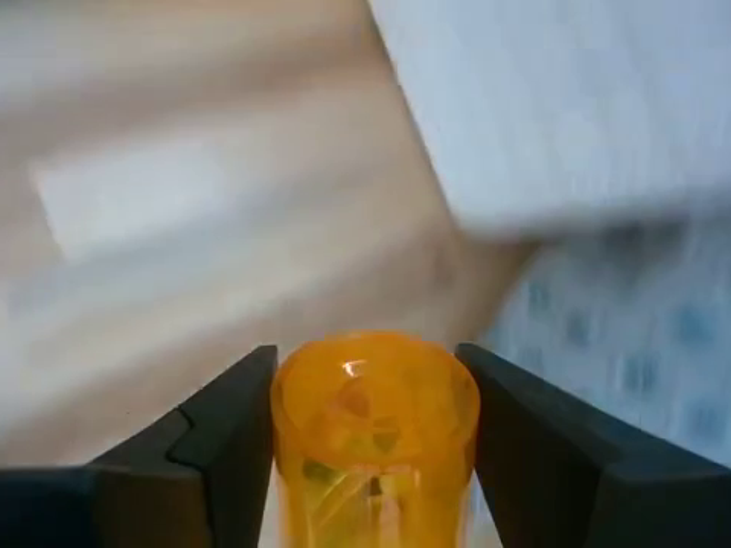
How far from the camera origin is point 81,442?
0.220m

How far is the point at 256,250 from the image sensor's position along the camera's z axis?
0.255 meters

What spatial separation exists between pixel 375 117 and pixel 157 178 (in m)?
0.125

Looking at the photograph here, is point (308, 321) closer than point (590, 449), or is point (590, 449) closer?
point (590, 449)

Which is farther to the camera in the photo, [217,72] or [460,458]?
[217,72]

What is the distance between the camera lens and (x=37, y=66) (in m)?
0.223

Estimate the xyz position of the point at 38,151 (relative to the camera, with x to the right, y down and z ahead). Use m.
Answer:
(-0.155, -0.058, 0.221)

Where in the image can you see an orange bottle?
[373, 434]

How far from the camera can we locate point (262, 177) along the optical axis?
0.849 ft

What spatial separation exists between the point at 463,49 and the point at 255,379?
19.8 cm

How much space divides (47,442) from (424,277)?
8.21 inches

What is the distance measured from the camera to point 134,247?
9.21 inches

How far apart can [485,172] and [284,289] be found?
0.392ft

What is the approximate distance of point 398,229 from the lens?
0.932ft

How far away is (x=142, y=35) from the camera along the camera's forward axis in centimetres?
24.2

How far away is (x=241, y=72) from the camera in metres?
0.259

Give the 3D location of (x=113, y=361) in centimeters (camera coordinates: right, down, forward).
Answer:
(-12.2, 4.2, 22.7)
